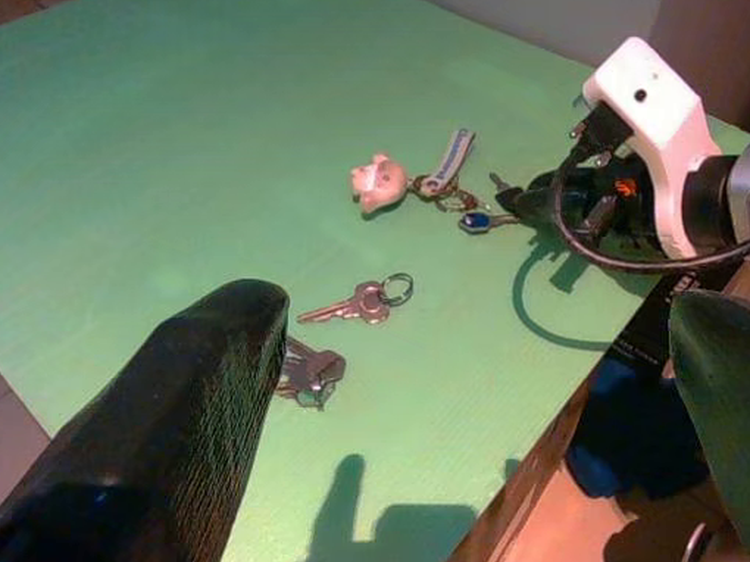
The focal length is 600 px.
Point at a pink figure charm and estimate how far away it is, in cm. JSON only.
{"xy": [380, 183], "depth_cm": 38.5}
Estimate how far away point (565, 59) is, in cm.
51.6
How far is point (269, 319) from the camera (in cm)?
9.0
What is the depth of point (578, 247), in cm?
27.6
